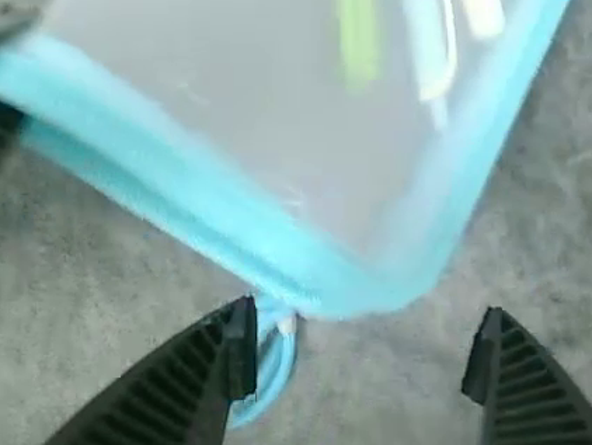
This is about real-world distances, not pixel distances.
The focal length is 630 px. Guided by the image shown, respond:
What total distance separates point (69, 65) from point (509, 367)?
0.128 meters

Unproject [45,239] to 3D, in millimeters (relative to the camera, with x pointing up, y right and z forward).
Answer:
(-7, -99, 255)

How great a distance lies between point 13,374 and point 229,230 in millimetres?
134

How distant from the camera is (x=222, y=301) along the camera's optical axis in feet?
0.863

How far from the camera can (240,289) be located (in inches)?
10.33

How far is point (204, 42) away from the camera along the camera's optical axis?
23.8 cm

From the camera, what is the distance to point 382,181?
254mm

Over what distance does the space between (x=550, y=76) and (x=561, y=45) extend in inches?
0.48

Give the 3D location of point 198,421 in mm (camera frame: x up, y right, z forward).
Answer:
(-31, -15, 99)

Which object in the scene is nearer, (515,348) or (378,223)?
(515,348)

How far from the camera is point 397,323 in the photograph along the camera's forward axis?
0.268 meters

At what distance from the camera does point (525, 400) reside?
3.92 inches

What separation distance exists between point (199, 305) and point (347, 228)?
69mm

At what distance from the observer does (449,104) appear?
24.9 cm

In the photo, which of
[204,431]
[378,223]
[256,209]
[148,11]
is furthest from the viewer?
[378,223]

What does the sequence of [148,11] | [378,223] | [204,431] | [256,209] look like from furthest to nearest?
[378,223] > [148,11] > [256,209] > [204,431]

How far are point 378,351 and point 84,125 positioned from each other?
160mm

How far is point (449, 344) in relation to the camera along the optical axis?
0.889 ft

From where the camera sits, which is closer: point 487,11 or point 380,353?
point 487,11

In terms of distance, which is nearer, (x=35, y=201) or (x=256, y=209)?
(x=256, y=209)

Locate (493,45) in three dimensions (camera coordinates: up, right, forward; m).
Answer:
(0.069, 0.077, 0.245)

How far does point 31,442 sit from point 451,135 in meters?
0.219

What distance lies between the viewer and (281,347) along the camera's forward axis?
0.268 m
